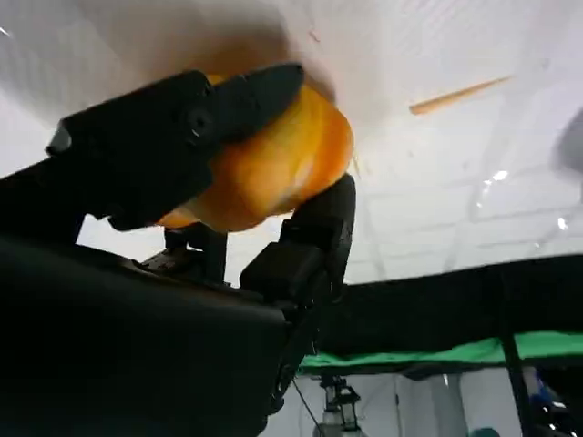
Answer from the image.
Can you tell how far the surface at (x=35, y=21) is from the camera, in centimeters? Roughly 11.8 cm.
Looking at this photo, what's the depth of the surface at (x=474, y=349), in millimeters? Roughly 672 mm.
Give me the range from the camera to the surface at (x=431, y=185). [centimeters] Roughly 24.1 cm.
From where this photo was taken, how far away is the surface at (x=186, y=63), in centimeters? Roughly 13.7 cm.
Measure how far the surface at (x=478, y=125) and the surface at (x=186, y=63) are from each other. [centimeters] Roughly 14.4 cm.
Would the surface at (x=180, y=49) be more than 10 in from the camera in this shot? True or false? False.
